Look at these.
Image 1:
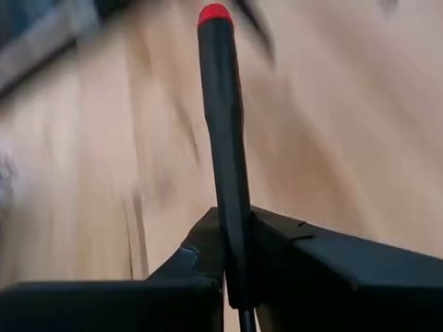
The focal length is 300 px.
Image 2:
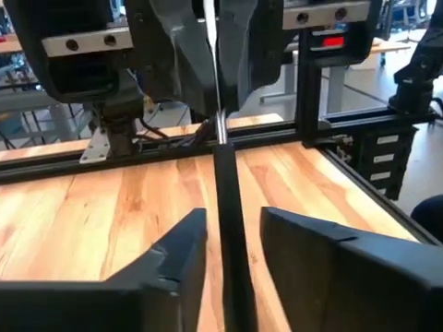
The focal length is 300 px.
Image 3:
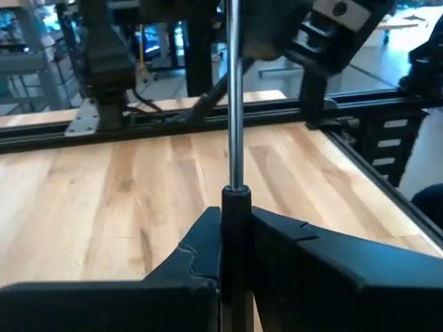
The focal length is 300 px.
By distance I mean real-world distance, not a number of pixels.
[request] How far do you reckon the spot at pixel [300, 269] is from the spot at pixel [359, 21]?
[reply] 125 millimetres
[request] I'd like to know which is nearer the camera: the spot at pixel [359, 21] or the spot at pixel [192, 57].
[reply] The spot at pixel [359, 21]
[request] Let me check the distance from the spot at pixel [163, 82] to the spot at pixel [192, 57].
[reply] 2185 millimetres
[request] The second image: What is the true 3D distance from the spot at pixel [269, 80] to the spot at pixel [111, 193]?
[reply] 393 millimetres
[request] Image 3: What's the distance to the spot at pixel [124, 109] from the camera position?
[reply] 520 millimetres
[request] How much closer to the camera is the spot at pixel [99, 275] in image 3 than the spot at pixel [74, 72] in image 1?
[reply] 179 millimetres
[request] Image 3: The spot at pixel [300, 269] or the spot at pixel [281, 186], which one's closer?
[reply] The spot at pixel [300, 269]
